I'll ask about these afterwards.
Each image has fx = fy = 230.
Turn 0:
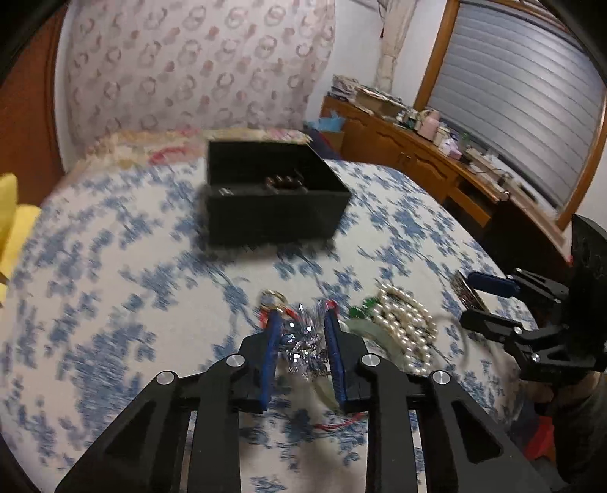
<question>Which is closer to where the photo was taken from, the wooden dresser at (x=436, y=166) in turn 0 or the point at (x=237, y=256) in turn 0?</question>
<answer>point at (x=237, y=256) in turn 0</answer>
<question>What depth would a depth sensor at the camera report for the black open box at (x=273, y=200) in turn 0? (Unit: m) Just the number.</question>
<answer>0.180</answer>
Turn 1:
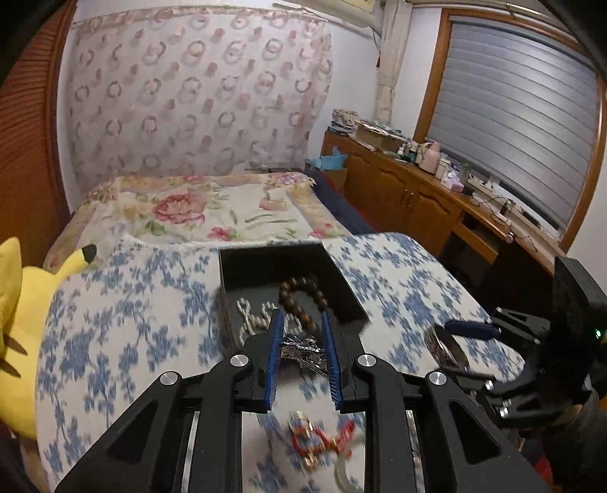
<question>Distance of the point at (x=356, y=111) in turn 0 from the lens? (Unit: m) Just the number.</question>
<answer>1.600</answer>
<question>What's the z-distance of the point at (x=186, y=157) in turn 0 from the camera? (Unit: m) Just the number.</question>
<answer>0.879</answer>
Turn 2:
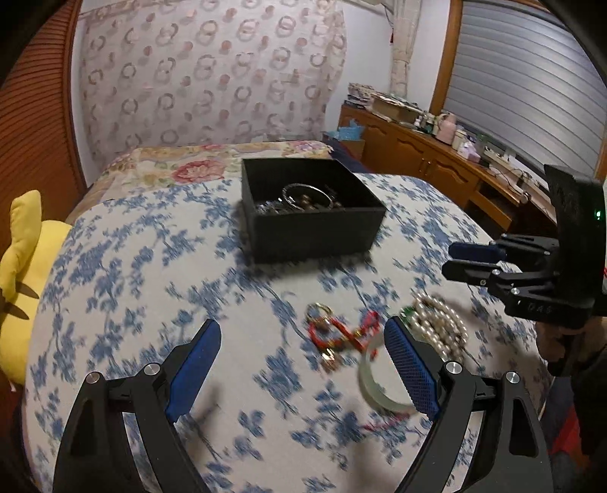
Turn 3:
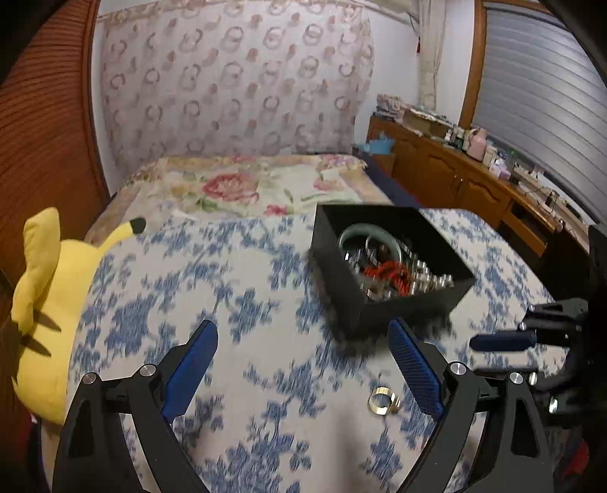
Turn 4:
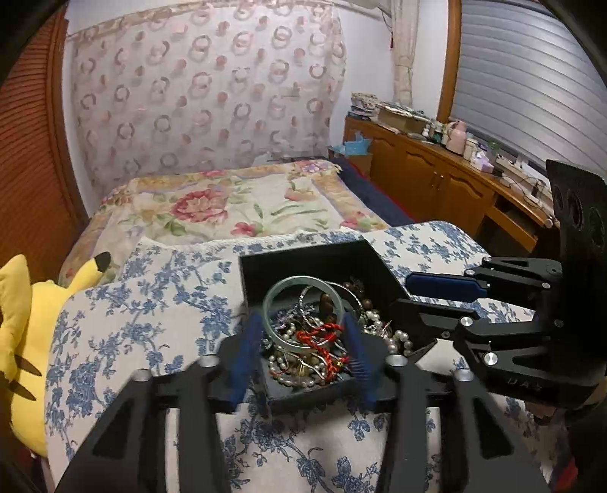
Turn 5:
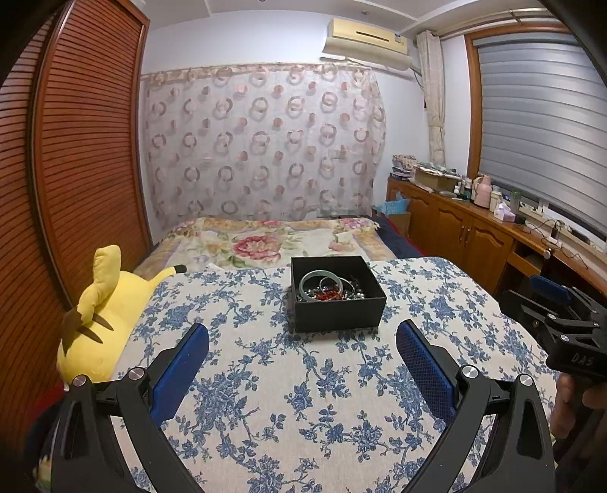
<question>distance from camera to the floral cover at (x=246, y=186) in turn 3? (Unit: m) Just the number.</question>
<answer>0.971</answer>
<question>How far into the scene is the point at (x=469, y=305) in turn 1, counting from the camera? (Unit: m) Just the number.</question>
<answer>0.340</answer>
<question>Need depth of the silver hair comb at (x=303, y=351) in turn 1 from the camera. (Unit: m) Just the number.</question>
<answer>0.130</answer>
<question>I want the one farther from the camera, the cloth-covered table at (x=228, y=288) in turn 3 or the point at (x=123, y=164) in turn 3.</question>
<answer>point at (x=123, y=164) in turn 3</answer>
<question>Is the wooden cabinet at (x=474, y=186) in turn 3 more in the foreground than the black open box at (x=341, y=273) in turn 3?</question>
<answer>nope</answer>
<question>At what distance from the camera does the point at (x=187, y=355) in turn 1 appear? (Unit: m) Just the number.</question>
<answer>0.201</answer>
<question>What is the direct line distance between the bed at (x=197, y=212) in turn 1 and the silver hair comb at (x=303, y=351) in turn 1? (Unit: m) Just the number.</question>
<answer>0.937</answer>
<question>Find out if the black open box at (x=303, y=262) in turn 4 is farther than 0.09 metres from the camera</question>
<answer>yep</answer>
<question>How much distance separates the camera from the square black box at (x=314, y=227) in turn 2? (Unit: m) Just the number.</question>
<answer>0.202</answer>
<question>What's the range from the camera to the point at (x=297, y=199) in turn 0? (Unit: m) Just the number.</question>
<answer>0.187</answer>
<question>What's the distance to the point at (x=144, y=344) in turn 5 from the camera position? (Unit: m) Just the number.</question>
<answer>0.273</answer>
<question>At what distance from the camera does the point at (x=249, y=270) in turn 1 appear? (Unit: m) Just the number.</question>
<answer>0.276</answer>
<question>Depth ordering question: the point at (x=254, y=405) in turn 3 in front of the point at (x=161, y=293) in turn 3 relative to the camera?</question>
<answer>yep</answer>
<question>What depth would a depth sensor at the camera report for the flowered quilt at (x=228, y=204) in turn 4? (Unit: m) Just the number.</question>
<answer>0.914</answer>
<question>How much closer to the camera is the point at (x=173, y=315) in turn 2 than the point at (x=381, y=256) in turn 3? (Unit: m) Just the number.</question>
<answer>0.090</answer>
